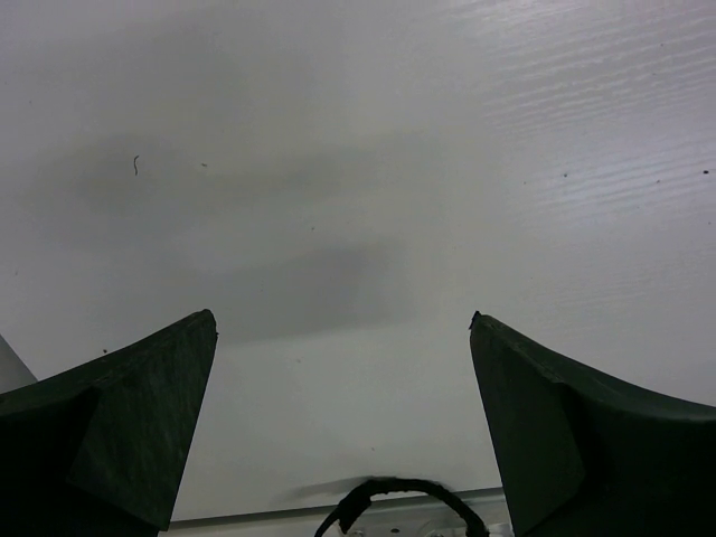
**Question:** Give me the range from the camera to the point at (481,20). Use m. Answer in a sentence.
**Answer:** The distance from the camera to the point at (481,20) is 0.170 m.

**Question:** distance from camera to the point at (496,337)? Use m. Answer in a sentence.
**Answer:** Relative to the camera, the point at (496,337) sits at a depth of 0.124 m.

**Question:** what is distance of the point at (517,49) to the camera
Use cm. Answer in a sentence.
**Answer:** Measured from the camera, the point at (517,49) is 17.5 cm away.

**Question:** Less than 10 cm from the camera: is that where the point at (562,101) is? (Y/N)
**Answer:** N

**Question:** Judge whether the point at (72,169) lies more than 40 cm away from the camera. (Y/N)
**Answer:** N

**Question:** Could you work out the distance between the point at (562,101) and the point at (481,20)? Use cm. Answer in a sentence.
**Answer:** The straight-line distance between the point at (562,101) and the point at (481,20) is 4.8 cm.

